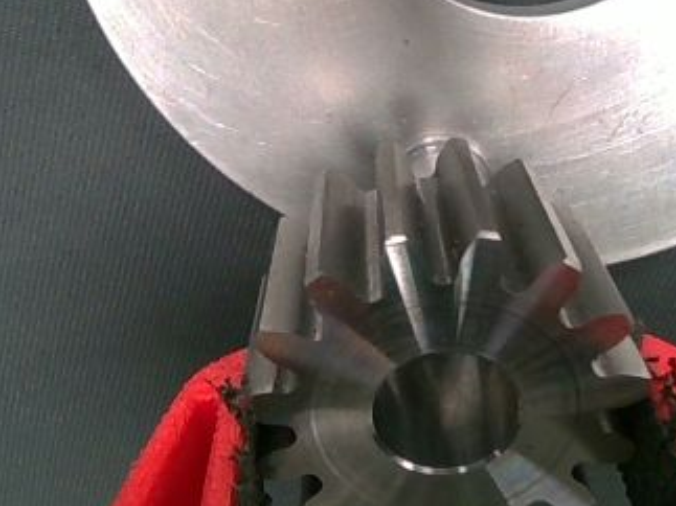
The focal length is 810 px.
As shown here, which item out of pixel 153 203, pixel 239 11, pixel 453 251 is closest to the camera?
pixel 453 251

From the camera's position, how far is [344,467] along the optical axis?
0.290 feet

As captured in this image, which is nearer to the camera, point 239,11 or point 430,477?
point 430,477

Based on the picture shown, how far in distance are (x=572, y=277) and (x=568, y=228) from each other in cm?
1.3

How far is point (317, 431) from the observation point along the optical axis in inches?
3.40

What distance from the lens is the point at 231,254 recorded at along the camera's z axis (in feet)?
0.466

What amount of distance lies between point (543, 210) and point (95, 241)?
0.087 metres

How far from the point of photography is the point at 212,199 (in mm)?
137

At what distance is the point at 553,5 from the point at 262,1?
0.043 m

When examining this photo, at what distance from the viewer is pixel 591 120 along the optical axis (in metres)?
0.119

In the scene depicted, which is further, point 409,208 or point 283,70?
point 283,70

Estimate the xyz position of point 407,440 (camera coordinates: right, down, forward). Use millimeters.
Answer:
(7, 19, 88)

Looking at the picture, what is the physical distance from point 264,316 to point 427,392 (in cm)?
1.9

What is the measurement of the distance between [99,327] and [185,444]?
7.8 cm

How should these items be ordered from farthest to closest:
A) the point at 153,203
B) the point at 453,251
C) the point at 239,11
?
the point at 153,203 > the point at 239,11 > the point at 453,251

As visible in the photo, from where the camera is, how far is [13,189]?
0.138 meters

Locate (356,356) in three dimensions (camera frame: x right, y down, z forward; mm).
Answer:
(2, 10, 82)

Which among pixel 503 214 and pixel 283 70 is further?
pixel 283 70

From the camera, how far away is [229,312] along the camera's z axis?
14.9 cm

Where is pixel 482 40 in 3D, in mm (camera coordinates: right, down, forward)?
(21, -31, 114)

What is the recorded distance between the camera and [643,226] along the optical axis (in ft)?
0.418

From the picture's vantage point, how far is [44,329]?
0.500 ft
